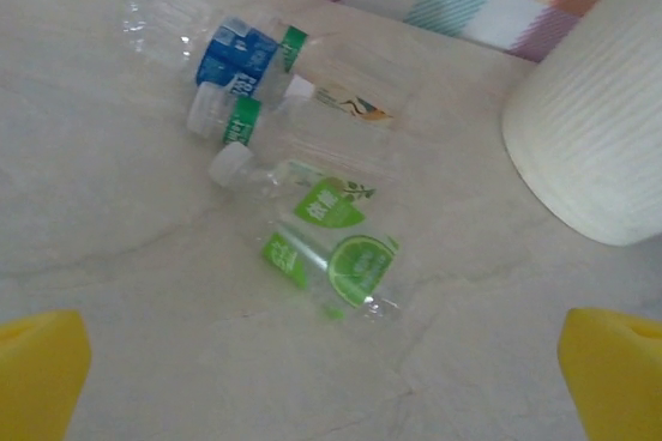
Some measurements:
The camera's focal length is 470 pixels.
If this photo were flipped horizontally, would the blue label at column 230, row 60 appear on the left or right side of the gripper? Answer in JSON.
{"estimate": "right"}
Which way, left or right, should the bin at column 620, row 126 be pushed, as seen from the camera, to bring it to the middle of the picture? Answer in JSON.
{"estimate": "left"}
